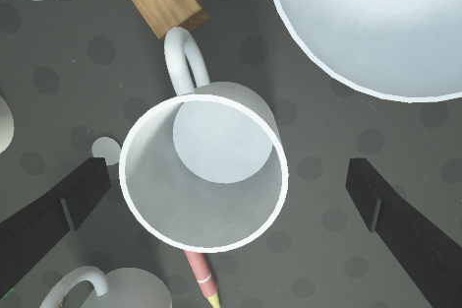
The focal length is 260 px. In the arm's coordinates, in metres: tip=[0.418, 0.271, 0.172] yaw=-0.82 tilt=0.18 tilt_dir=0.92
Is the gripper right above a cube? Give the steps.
Cube: pixel (167, 0)
Going straight down, the gripper lands at: (240, 125)
Error right in the picture ≈ -0.043 m
Error up in the picture ≈ 0.085 m
Picture right, in the arm's axes = (cos(yaw), sin(yaw)) = (cos(-0.82), sin(-0.82)) = (0.682, -0.731)
Picture up, in the arm's axes = (-sin(yaw), cos(yaw)) = (0.731, 0.682)
Move = error right · picture right + error up · picture up = -0.043 · (0.682, -0.731) + 0.085 · (0.731, 0.682) = (0.033, 0.089) m
Target = tip + move = (0.418, 0.271) + (0.033, 0.089) = (0.451, 0.360) m
Distance to move = √(0.033² + 0.089²) = 0.095 m
Lined up (within 0.02 m)? 0.095 ≥ 0.02, so no
